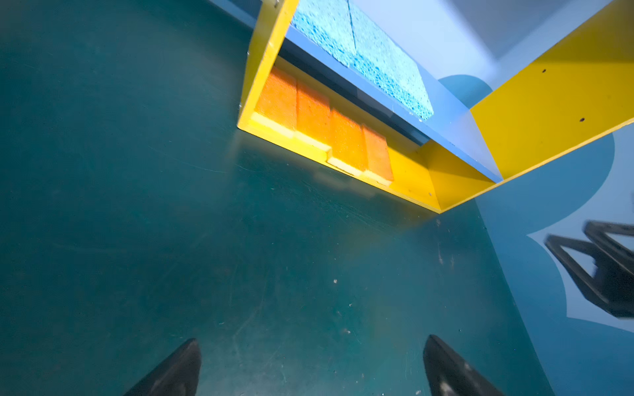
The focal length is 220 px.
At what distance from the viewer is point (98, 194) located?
199 millimetres

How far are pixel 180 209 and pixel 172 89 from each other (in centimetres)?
15.6

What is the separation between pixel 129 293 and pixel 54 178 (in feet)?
0.370

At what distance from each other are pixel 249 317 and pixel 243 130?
9.04 inches

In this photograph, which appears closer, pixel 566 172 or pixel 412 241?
pixel 412 241

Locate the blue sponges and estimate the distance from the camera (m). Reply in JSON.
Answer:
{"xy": [370, 58], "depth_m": 0.256}

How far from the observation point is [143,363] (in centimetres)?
17.3

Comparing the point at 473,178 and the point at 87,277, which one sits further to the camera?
the point at 473,178

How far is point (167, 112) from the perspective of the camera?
26.4 cm

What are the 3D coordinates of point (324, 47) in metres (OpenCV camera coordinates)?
(0.012, -0.158, 0.224)

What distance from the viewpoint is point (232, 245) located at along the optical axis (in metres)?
0.245

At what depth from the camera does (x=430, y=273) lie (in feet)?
1.391

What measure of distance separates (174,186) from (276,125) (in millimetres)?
152

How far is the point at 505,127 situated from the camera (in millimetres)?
453

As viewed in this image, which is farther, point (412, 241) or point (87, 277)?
point (412, 241)

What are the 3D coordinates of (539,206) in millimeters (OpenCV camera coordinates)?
(631, -23, 617)

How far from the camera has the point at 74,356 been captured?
0.513 ft

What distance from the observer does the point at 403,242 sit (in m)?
0.417
